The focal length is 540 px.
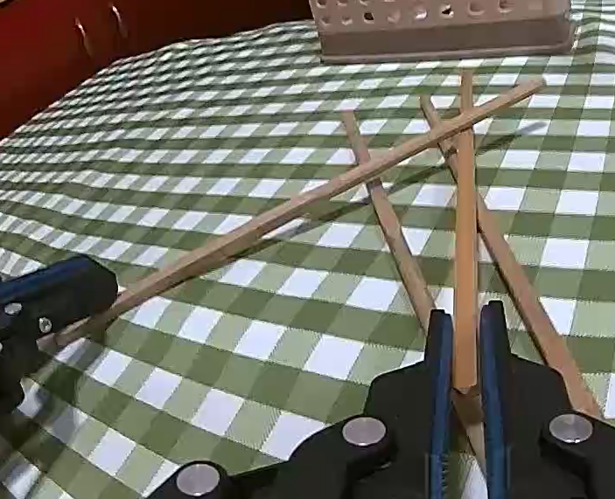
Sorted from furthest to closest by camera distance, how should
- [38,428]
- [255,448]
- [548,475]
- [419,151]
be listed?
[419,151], [38,428], [255,448], [548,475]

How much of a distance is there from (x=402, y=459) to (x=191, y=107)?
1.192 ft

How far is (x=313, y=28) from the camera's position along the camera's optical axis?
471 mm

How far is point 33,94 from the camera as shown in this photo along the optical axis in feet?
2.454

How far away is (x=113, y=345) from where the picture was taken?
204 mm

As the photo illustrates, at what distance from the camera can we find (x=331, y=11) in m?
0.353

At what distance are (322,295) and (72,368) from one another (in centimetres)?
11.0

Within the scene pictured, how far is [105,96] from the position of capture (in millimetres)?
537

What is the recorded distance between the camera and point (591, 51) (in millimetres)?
275

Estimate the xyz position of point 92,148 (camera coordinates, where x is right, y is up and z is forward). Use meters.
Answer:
(-0.178, 0.074, 0.405)

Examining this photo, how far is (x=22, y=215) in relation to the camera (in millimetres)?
342

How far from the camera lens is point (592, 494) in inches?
2.29

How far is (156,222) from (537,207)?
18.4 centimetres

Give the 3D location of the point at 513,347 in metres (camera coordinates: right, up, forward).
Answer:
(0.056, -0.028, 0.140)

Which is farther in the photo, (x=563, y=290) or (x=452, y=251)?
(x=452, y=251)

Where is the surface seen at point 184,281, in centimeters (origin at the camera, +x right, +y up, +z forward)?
(-5.2, -1.4, 21.9)

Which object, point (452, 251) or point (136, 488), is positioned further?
point (452, 251)

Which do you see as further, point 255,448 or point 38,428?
point 38,428

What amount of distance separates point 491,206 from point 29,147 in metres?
0.469

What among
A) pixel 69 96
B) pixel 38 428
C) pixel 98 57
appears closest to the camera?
pixel 38 428

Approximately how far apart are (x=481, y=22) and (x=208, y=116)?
19.5 cm

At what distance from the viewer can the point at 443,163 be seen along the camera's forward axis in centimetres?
22.7
